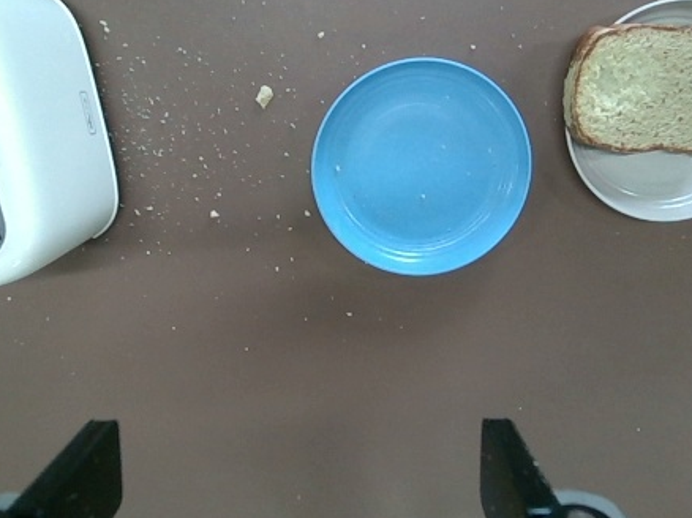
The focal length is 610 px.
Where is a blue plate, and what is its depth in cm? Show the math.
Location: (422, 158)
Edges: (312, 166), (531, 166)
Size in pixels = 531 - 312 = 219 px
Actual size ≈ 19.7 cm
Distance from the camera = focal length · actual size / size in pixels = 610 · 19.7 / 219 = 54.9 cm
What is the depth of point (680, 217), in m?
0.561
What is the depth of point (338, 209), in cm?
56.7
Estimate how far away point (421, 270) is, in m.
0.569
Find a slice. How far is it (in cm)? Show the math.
Location: (640, 82)
Edges: (643, 151), (646, 26)
Size in pixels = √((646 - 643)² + (151 - 26)²) = 125 px
Actual size ≈ 10.6 cm
Distance from the camera = focal length · actual size / size in pixels = 610 · 10.6 / 125 = 51.7 cm
